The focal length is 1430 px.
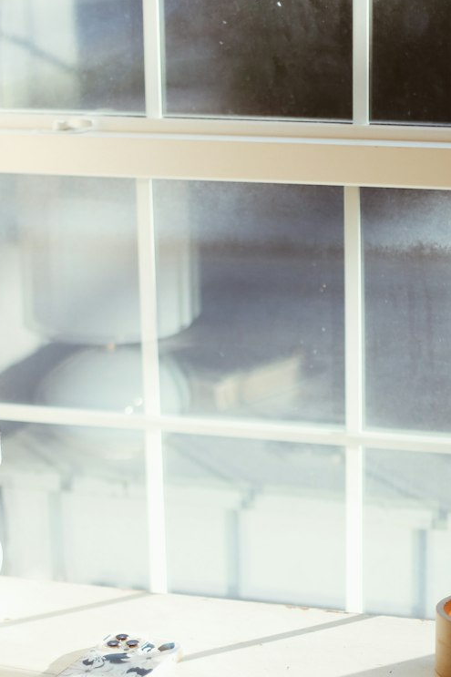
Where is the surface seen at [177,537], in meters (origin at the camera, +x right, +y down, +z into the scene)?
(-0.07, 0.30, 2.11)

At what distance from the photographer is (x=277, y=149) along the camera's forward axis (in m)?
1.90

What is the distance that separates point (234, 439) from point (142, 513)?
190 millimetres

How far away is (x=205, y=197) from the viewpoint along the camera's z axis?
6.52ft

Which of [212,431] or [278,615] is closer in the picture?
[278,615]

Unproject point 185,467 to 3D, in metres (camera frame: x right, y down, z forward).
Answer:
(-0.06, 0.19, 2.10)

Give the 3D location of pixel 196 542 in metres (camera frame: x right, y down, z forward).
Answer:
(-0.04, 0.30, 2.11)

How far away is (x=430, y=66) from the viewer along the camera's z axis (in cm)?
187

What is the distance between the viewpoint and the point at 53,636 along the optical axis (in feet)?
5.49

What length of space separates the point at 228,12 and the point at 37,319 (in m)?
0.52

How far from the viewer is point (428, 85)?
1870 mm

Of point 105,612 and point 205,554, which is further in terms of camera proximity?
point 205,554

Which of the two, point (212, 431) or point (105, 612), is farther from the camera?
point (212, 431)

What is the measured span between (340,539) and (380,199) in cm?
49

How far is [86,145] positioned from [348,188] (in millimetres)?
364

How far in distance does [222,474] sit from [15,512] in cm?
34

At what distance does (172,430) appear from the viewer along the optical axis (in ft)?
6.78

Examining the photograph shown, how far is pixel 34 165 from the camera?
2.00 m

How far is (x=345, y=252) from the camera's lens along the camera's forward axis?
1939 mm

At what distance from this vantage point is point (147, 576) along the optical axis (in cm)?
213

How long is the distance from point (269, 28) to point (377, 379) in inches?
19.4
